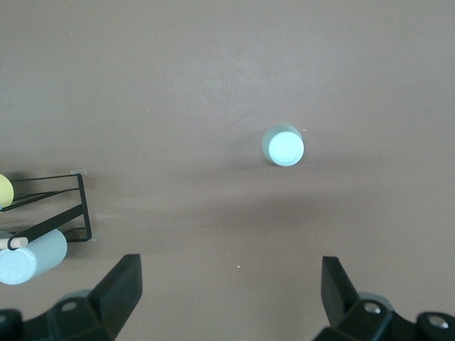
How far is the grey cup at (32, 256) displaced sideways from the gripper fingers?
12.2 inches left
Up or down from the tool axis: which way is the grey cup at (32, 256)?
down
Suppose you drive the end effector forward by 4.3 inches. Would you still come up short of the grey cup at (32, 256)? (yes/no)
yes
